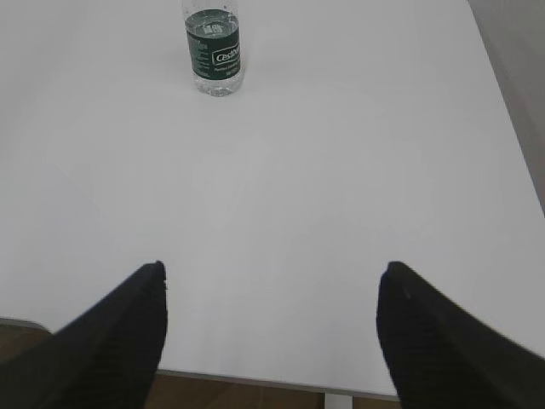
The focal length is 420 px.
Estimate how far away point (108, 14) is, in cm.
63.4
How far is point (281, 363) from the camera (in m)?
0.323
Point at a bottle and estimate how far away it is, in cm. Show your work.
Pixel: (210, 19)
Opposite edges: (189, 49), (240, 44)
Size in pixels = √((240 − 189)² + (49 − 44)²) = 51 px
Physical size ≈ 6.0 cm
Distance from the camera = focal length × physical size / size in pixels = 420 × 6.0 / 51 = 49.4 cm
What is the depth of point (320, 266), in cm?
37.6
